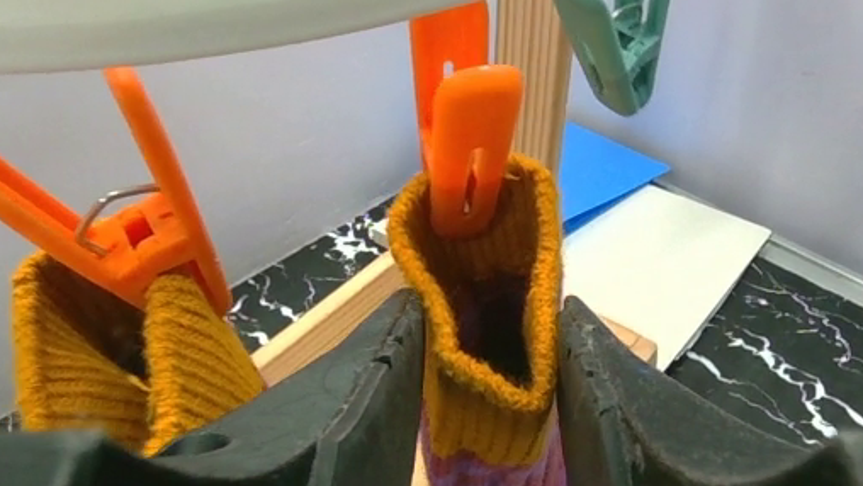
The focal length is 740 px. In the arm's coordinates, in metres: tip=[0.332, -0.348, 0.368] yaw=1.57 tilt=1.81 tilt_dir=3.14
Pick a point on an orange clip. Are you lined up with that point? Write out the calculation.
Orange clip: pixel (471, 146)
Spot straight below the gripper: (486, 325)
Offset right in the image ≈ -0.002 m
Offset up in the image ≈ 0.007 m
Image right, in the arm's axes = (cos(yaw), sin(yaw)) = (cos(1.57), sin(1.57)) = (0.001, 1.000)
Image up, in the arm's axes = (-sin(yaw), cos(yaw)) = (-1.000, 0.001)
Move = offset right × image right + offset up × image up = -0.002 × (0.001, 1.000) + 0.007 × (-1.000, 0.001) = (-0.007, -0.002) m
Target = tip + move = (0.332, -0.348) + (-0.007, -0.002) = (0.325, -0.350) m
Distance to move = √((-0.007)² + (-0.002)²) = 0.007 m
Lined up (within 0.02 m)? 0.007 < 0.02, so yes
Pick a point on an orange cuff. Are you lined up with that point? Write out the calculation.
Orange cuff: pixel (479, 318)
Spot straight below the gripper: (486, 325)
Offset right in the image ≈ -0.002 m
Offset up in the image ≈ 0.004 m
Image right, in the arm's axes = (cos(yaw), sin(yaw)) = (cos(1.57), sin(1.57)) = (0.001, 1.000)
Image up, in the arm's axes = (-sin(yaw), cos(yaw)) = (-1.000, 0.001)
Move = offset right × image right + offset up × image up = -0.002 × (0.001, 1.000) + 0.004 × (-1.000, 0.001) = (-0.004, -0.002) m
Target = tip + move = (0.332, -0.348) + (-0.004, -0.002) = (0.328, -0.350) m
Distance to move = √((-0.004)² + (-0.002)²) = 0.004 m
Lined up (within 0.02 m)? 0.004 < 0.02, so yes
